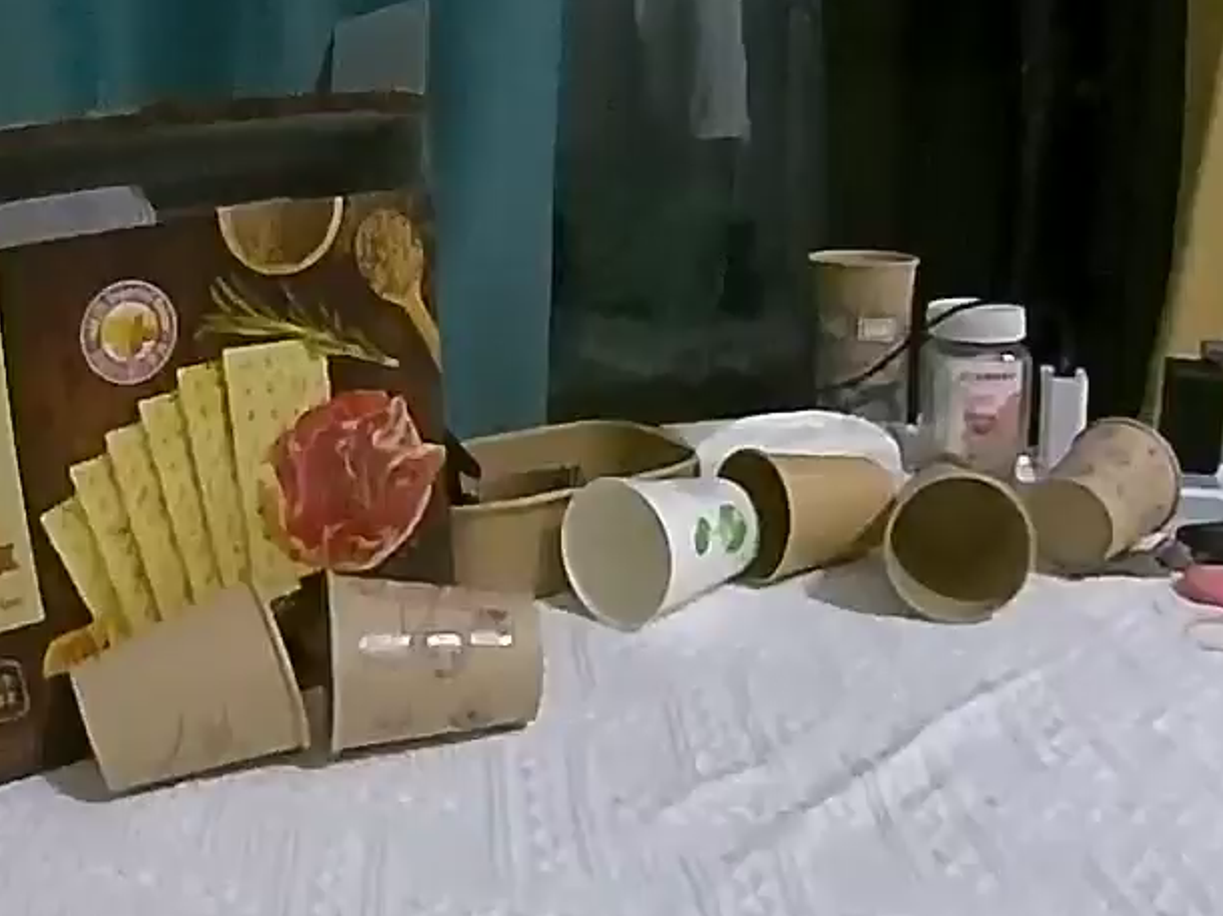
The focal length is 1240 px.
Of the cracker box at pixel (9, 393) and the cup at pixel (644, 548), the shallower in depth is the cracker box.
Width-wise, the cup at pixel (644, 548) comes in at 64 millimeters.
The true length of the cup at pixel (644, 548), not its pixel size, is 97 millimeters.
